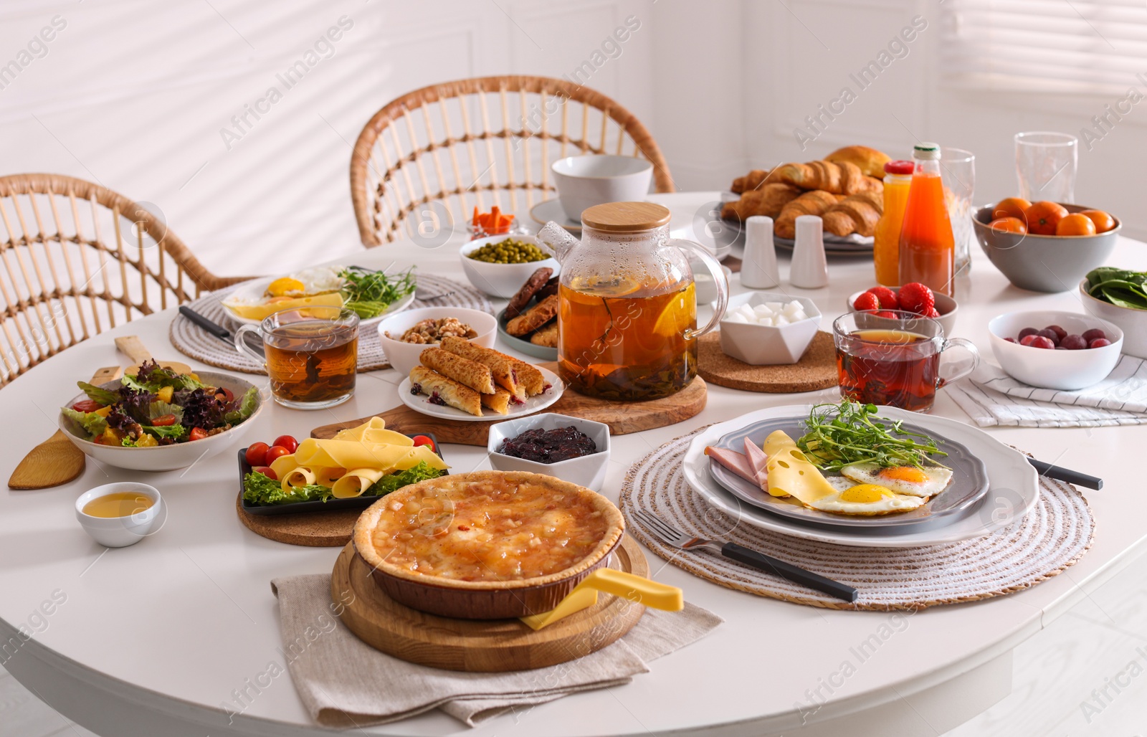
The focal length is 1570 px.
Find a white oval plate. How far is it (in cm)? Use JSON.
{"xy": [974, 525], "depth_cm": 125.7}
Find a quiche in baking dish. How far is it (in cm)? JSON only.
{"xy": [487, 530], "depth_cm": 122.1}
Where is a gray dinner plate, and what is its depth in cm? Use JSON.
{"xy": [886, 525], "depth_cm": 124.6}
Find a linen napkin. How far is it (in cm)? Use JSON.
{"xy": [460, 695], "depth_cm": 111.1}
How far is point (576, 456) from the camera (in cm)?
136.2
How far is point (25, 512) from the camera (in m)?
1.39
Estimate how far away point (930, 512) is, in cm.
126.1
